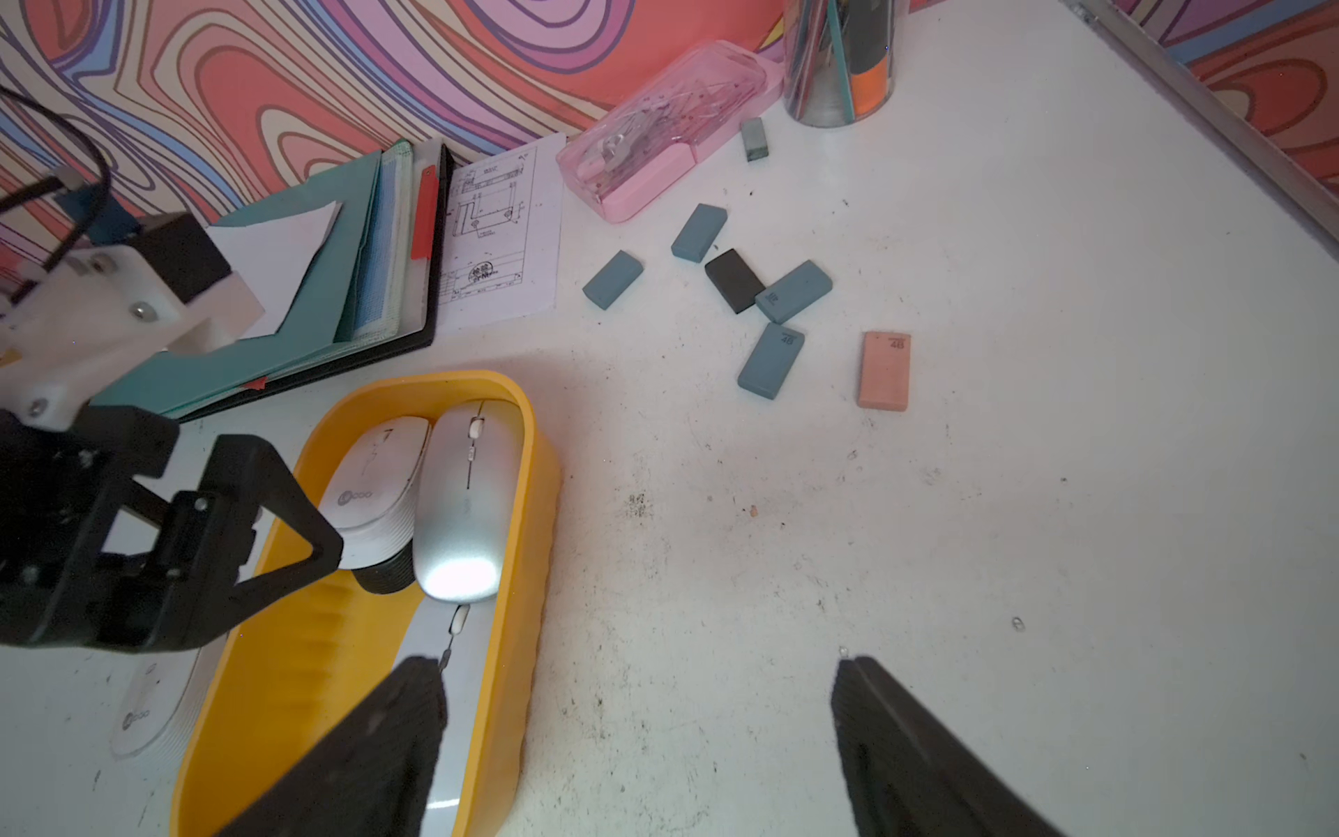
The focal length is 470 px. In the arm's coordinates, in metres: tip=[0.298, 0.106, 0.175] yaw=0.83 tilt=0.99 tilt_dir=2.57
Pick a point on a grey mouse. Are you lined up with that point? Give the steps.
Grey mouse: pixel (471, 460)
Going straight down, the gripper lands at: (735, 690)
Offset right in the picture ≈ -0.134 m
Offset up in the picture ≈ 0.108 m
Picture right, in the arm's axes = (cos(yaw), sin(yaw)) = (cos(0.83), sin(0.83)) = (0.675, 0.738)
Picture up, in the arm's axes = (-sin(yaw), cos(yaw)) = (-0.738, 0.675)
Move = offset right · picture right + offset up · picture up = -0.134 · (0.675, 0.738) + 0.108 · (-0.738, 0.675) = (-0.170, -0.026) m
New position = tip + move = (0.298, 0.106) + (-0.170, -0.026) = (0.128, 0.080) m
Length of the move = √((-0.170)² + (-0.026)²) = 0.172 m
Lined up (within 0.02 m)? 0.172 ≥ 0.02, so no
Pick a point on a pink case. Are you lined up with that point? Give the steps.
Pink case: pixel (676, 120)
Going straight down, the gripper lands at: (735, 690)
Offset right in the picture ≈ -0.013 m
Offset up in the picture ≈ 0.422 m
Picture right, in the arm's axes = (cos(yaw), sin(yaw)) = (cos(0.83), sin(0.83)) = (0.675, 0.738)
Picture up, in the arm's axes = (-sin(yaw), cos(yaw)) = (-0.738, 0.675)
Move = offset right · picture right + offset up · picture up = -0.013 · (0.675, 0.738) + 0.422 · (-0.738, 0.675) = (-0.320, 0.275) m
New position = tip + move = (0.298, 0.106) + (-0.320, 0.275) = (-0.022, 0.381) m
Length of the move = √((-0.320)² + 0.275²) = 0.422 m
Lined up (within 0.02 m)? 0.422 ≥ 0.02, so no
